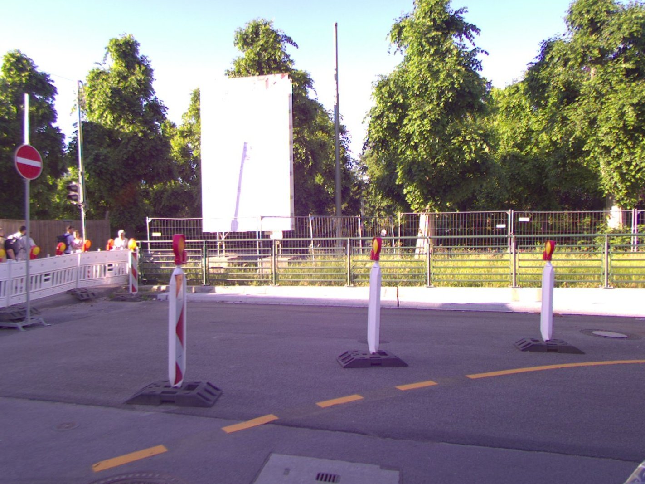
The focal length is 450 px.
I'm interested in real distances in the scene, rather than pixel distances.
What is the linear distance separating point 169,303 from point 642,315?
33.6 feet

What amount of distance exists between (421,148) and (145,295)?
11.0 m

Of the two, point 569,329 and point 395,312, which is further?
point 395,312

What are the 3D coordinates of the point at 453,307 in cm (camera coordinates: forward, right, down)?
(1026, 291, 141)

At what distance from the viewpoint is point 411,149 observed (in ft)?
58.3

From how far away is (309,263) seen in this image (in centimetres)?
1308

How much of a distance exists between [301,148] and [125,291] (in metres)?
8.51

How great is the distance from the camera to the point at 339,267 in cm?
1273

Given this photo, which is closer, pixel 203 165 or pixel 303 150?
pixel 203 165

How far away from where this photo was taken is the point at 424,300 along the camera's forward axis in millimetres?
10732

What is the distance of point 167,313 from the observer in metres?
9.20

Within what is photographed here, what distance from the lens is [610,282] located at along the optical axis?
1089 centimetres

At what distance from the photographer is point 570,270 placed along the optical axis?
1172 cm

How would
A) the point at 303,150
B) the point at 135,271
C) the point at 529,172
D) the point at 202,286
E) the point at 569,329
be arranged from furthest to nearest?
the point at 529,172
the point at 303,150
the point at 135,271
the point at 202,286
the point at 569,329

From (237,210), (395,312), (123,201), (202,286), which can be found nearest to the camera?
(395,312)

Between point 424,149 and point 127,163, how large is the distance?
12937 millimetres

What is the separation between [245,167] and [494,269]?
7.99 metres

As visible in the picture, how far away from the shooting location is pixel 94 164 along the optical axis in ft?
59.0

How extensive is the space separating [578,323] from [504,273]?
3.37m

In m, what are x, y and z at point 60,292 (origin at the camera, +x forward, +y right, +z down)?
(11.09, -6.70, 1.25)

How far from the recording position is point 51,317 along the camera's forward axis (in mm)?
8562

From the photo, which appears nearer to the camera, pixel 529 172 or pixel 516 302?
pixel 516 302

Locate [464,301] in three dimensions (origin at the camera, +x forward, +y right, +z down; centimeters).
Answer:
(1060, 325, 133)
